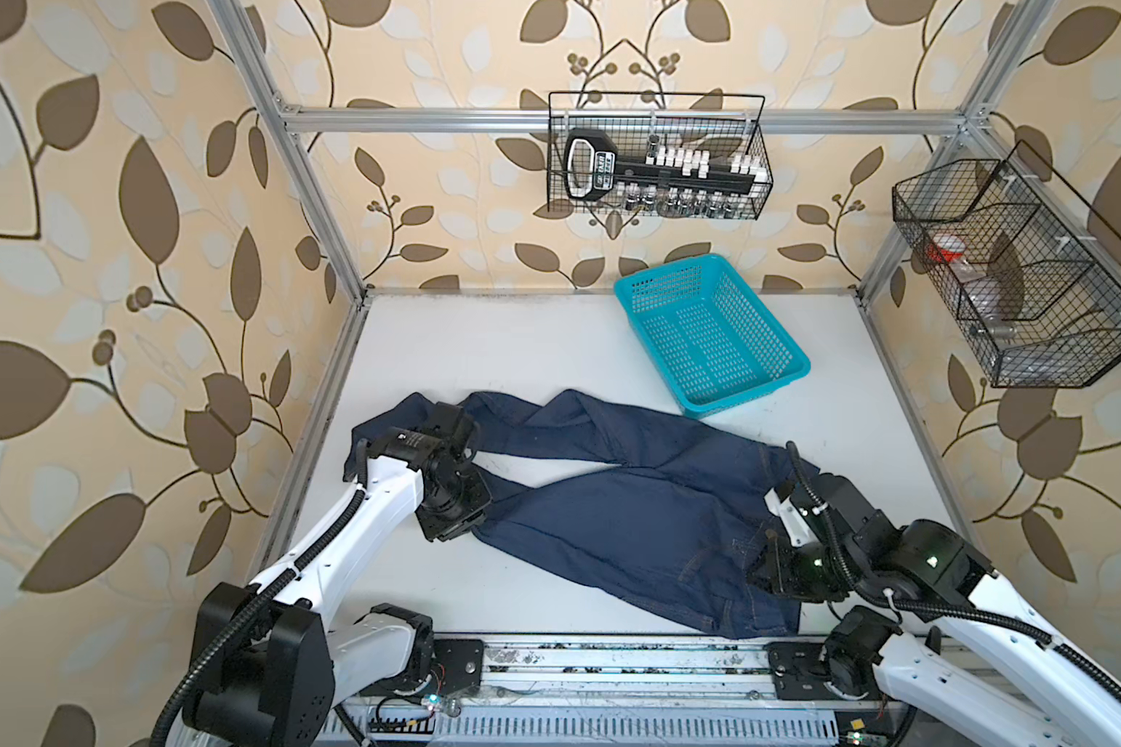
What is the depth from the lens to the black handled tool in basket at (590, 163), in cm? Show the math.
Opposite edges: (590, 126), (590, 200)
True size ≈ 11.8 cm
Size in the image = 200 − 126 = 74 px
Focal length ≈ 540 px
Distance from the camera = focal length × true size ÷ size in the image = 540 × 11.8 ÷ 74 = 86.1 cm
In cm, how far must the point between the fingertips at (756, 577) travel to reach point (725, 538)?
7.2
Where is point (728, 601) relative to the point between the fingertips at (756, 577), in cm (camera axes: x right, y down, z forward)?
-2.4, 5.8, 5.2
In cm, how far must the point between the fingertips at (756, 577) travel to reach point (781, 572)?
11.0
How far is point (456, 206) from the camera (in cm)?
108.9
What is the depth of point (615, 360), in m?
1.107
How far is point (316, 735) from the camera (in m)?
0.440
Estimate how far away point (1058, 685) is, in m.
0.440
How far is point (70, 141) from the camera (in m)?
0.585
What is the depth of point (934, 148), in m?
0.993
